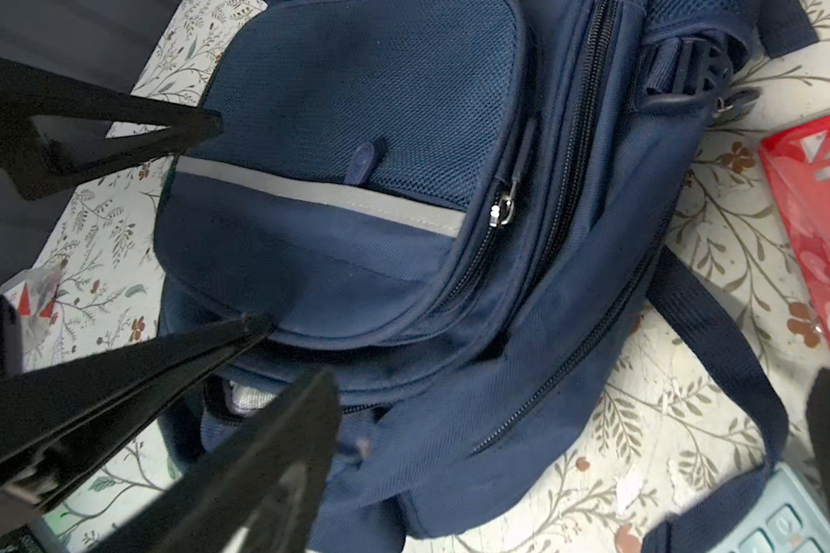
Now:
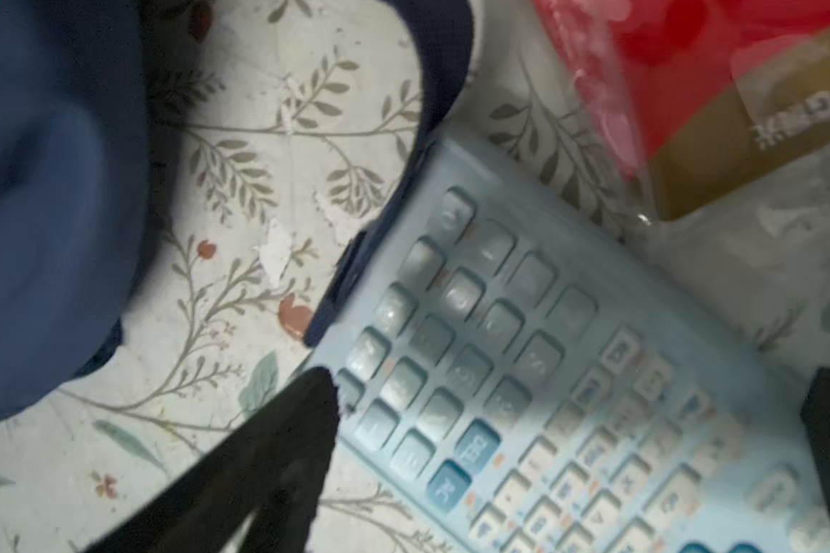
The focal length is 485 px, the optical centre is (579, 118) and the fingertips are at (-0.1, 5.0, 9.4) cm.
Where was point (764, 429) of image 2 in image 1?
out of view
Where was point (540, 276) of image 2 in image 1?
out of view
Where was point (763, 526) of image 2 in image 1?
out of view
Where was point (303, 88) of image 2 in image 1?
[681, 390]
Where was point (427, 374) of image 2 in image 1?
out of view
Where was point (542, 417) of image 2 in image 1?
out of view
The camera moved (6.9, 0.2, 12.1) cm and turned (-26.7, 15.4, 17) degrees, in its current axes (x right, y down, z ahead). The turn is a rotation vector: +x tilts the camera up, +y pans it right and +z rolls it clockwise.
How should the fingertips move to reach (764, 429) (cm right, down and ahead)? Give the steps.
Same point in image 1: out of view, so can't triangulate
Depth by eye ≈ 9.9 cm
Right of the camera ≈ 3.8 cm
Down from the camera ≈ 6.0 cm
Offset = (right, down, depth) - fingertips = (3.8, 6.0, 9.9) - (-0.1, 5.0, 9.4) = (3.9, 1.0, 0.5) cm
Between the fingers? maybe
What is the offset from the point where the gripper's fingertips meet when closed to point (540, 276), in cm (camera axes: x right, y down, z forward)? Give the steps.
Same point in image 1: out of view, so can't triangulate
Depth by eye ≈ 10.4 cm
Right of the camera ≈ -0.8 cm
Down from the camera ≈ 3.2 cm
Offset = (right, down, depth) - fingertips = (-0.8, 3.2, 10.4) - (-0.1, 5.0, 9.4) = (-0.7, -1.8, 1.0) cm
Between the fingers? no
